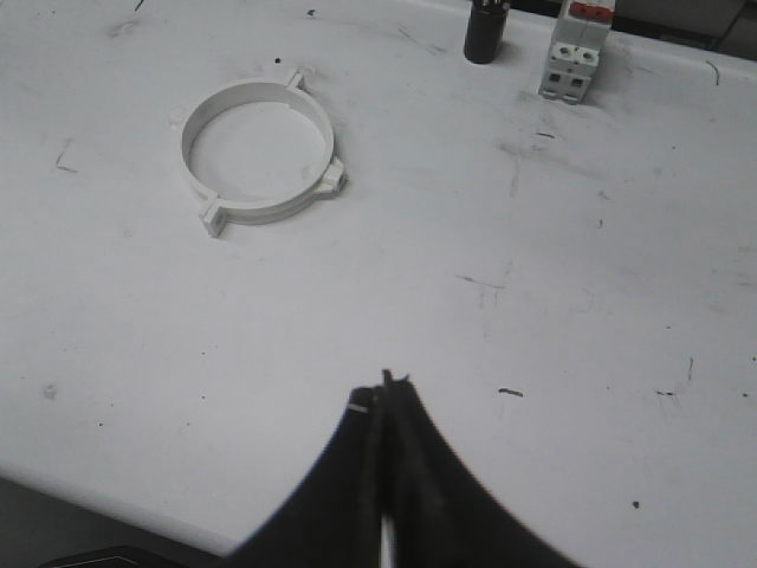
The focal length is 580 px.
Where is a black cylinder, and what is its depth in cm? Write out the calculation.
Pixel: (481, 50)
Endpoints: (467, 27), (502, 34)
Apparent size = sqrt((502 - 467)^2 + (34 - 27)^2) = 36 px
True size: about 2.9 cm
Depth = focal length * true size / apparent size = 580 * 2.9 / 36 = 46.7 cm
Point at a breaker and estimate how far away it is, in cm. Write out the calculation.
Pixel: (584, 23)
Endpoints: (551, 40), (599, 55)
Apparent size = sqrt((599 - 551)^2 + (55 - 40)^2) = 50 px
True size: about 3.7 cm
Depth = focal length * true size / apparent size = 580 * 3.7 / 50 = 42.9 cm
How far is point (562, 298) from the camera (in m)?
0.403
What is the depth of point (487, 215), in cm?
43.4
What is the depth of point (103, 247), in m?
0.418
